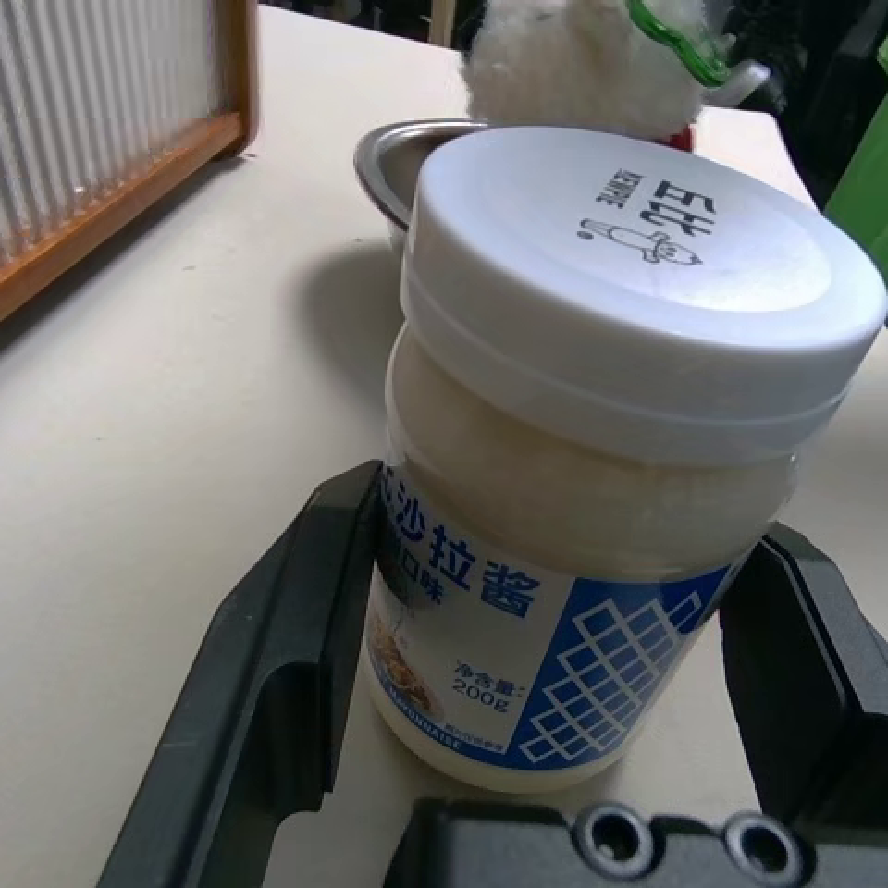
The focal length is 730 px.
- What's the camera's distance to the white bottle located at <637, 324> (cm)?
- 6.2 cm.
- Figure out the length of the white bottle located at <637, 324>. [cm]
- 9.8 cm.
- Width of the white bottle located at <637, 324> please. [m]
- 0.045 m.
